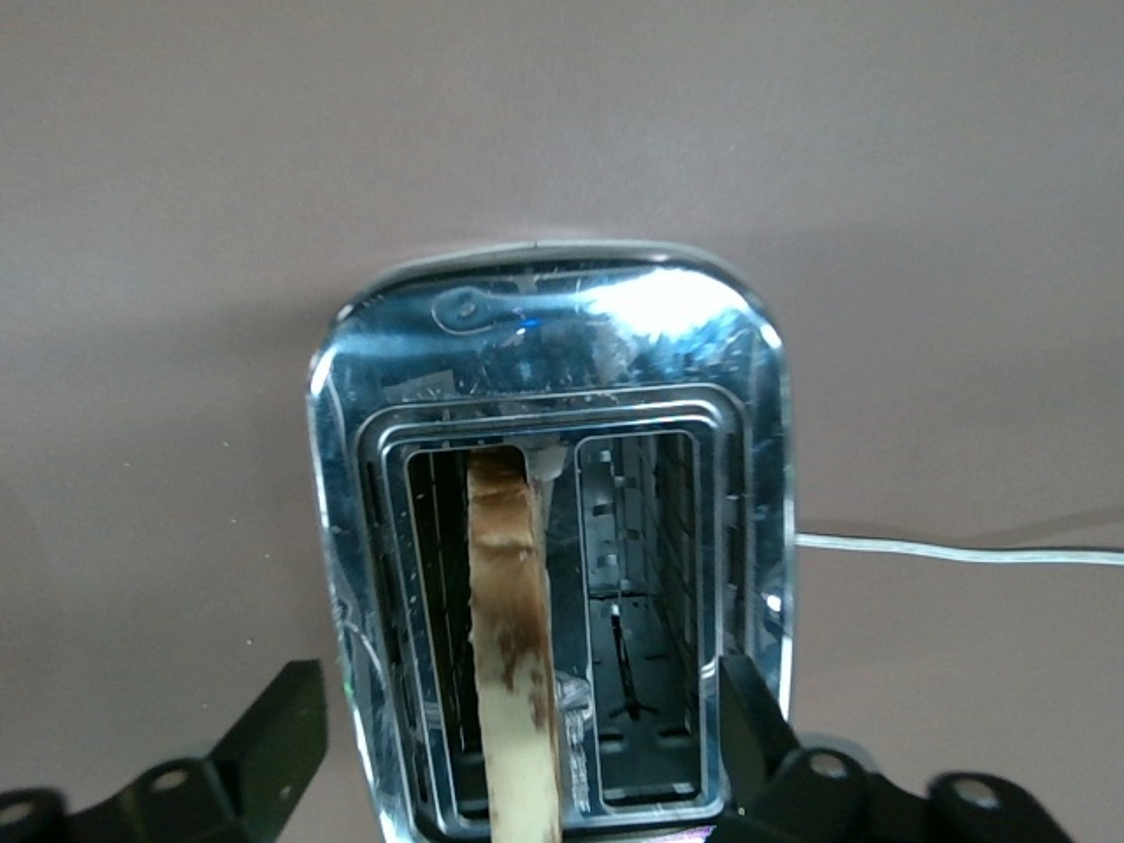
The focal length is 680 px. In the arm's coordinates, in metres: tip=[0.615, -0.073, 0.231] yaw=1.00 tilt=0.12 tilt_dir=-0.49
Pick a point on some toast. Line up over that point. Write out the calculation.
Toast: at (506, 599)
Spot straight below the gripper: (521, 671)
Offset right in the image ≈ -0.004 m
Offset up in the image ≈ 0.013 m
Image right, in the arm's axes = (cos(yaw), sin(yaw)) = (cos(1.00), sin(1.00)) = (0.540, 0.841)
Image up, in the arm's axes = (-sin(yaw), cos(yaw)) = (-0.841, 0.540)
Move = offset right × image right + offset up × image up = -0.004 × (0.540, 0.841) + 0.013 × (-0.841, 0.540) = (-0.013, 0.004) m
New position = tip + move = (0.615, -0.073) + (-0.013, 0.004) = (0.602, -0.069) m
Distance to move = √((-0.013)² + 0.004²) = 0.014 m
Lined up before moving (within 0.02 m)? 0.014 < 0.02, so yes
